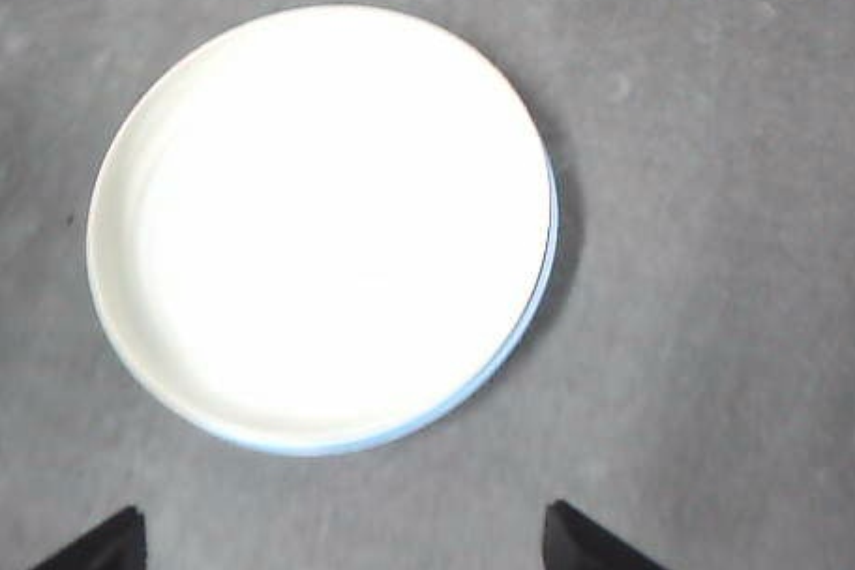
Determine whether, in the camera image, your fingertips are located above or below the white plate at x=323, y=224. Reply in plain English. The fingertips appear below the white plate at x=323, y=224 in the camera image.
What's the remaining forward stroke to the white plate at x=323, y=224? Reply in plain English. The fingertips would come level with the white plate at x=323, y=224 after a forward move of 284 mm.
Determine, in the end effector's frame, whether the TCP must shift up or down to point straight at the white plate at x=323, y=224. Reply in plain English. To aim directly at the white plate at x=323, y=224, the end effector must shift, in its own frame, down.
